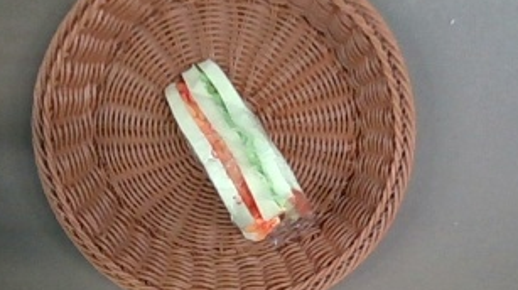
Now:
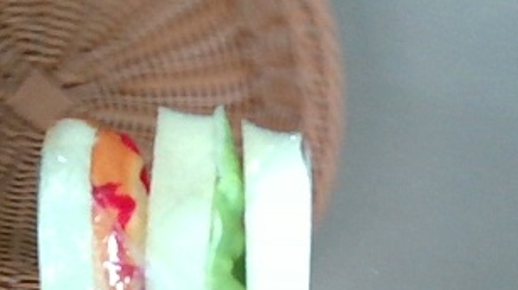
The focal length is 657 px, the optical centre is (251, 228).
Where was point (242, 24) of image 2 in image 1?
[343, 64]
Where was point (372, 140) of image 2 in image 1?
[436, 129]
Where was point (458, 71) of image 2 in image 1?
[483, 73]
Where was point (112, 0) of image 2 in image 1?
[264, 64]
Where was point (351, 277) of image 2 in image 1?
[441, 231]
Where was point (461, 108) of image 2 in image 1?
[491, 97]
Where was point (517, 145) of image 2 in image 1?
out of view
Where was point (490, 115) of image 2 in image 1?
[511, 98]
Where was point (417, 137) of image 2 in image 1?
[466, 121]
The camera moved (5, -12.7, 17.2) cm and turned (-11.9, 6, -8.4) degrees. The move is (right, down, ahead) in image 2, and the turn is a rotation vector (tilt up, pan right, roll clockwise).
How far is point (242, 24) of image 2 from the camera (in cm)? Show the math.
Same point in image 1: (343, 64)
Lens distortion: small
Without the rotation = (343, 64) rotated by (11.9, -6, 8.4) degrees = (313, -76)
Parallax in y = -76 − 24 = -100 px
Pixels from centre = -76 − 228 = -304 px
Depth = (focal length × move down − pixels from centre × move ahead) ÷ parallax = (657 × (-12.7) − (-304) × 17.2) ÷ (-100) = (-8343.9 − (-5228.8)) ÷ (-100) = -3115.1 ÷ (-100) = 31.2 cm
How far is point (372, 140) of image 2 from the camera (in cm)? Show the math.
Same point in image 1: (436, 129)
Lens distortion: small
Without the rotation = (436, 129) rotated by (11.9, -6, 8.4) degrees = (394, 12)
Parallax in y = 12 − 140 = -128 px
Pixels from centre = 12 − 228 = -216 px
Depth = (focal length × move down − pixels from centre × move ahead) ÷ parallax = (657 × (-12.7) − (-216) × 17.2) ÷ (-128) = (-8343.9 − (-3715.2)) ÷ (-128) = -4628.7 ÷ (-128) = 36.2 cm
